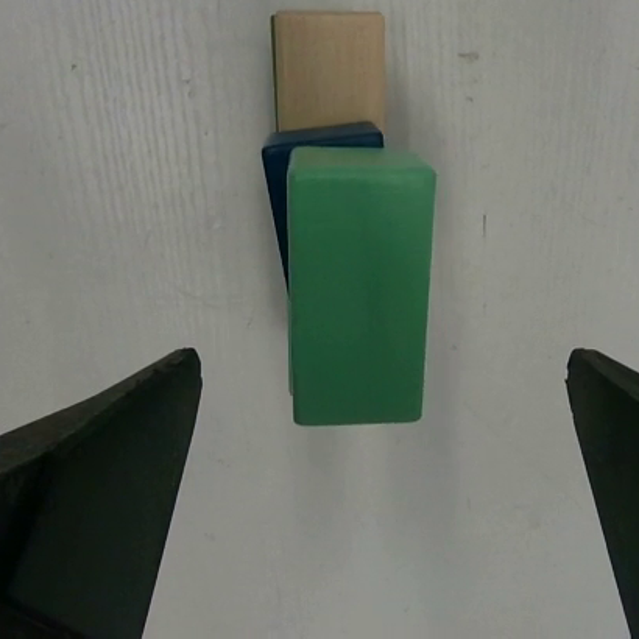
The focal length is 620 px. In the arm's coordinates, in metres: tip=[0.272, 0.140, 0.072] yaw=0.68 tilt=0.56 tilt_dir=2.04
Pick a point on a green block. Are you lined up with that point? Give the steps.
Green block: at (359, 289)
Going straight down, the gripper lands at: (388, 348)
Error right in the picture ~ -0.008 m
Error up in the picture ~ 0.022 m
Picture right, in the arm's axes = (cos(yaw), sin(yaw)) = (cos(0.68), sin(0.68)) = (0.778, 0.629)
Picture up, in the arm's axes = (-sin(yaw), cos(yaw)) = (-0.629, 0.778)
Move = error right * picture right + error up * picture up = -0.008 * (0.778, 0.629) + 0.022 * (-0.629, 0.778) = (-0.020, 0.012) m
Goal = tip + move = (0.272, 0.140) + (-0.020, 0.012) = (0.252, 0.152) m
Distance to move = sqrt((-0.020)**2 + 0.012**2) = 0.023 m
Lined up (within 0.02 m)? 0.023 >= 0.02, so no
